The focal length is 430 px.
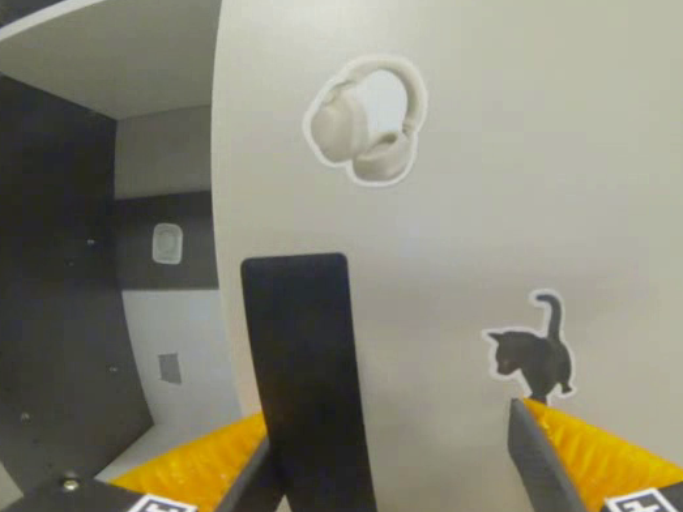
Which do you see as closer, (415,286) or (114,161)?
(415,286)

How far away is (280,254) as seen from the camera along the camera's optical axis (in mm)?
132

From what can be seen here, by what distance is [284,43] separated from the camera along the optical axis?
127 mm

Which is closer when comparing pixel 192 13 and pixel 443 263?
pixel 443 263

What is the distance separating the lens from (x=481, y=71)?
0.124 metres

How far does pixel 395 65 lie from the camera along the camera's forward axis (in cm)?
12.6

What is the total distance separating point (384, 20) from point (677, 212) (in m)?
0.142

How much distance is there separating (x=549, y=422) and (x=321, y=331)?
8.4 cm

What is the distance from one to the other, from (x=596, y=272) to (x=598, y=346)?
0.033 metres

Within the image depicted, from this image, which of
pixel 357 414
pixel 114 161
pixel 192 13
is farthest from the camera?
pixel 114 161

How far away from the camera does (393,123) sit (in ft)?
0.417

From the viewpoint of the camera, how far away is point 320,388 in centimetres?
12.0

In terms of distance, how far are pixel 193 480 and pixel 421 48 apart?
167 millimetres

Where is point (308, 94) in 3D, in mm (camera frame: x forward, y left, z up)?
(128, 12, 59)

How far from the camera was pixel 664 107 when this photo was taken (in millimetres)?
123

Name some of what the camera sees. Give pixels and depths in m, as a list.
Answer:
- black vertical handle (314, 409): 0.120 m
- black cat sticker (532, 357): 0.133 m
- headphone sticker (366, 122): 0.127 m
- white shelf (111, 37): 0.212 m

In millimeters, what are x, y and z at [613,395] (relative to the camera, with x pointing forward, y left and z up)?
(134, -106, -66)

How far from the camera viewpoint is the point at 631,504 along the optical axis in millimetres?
59
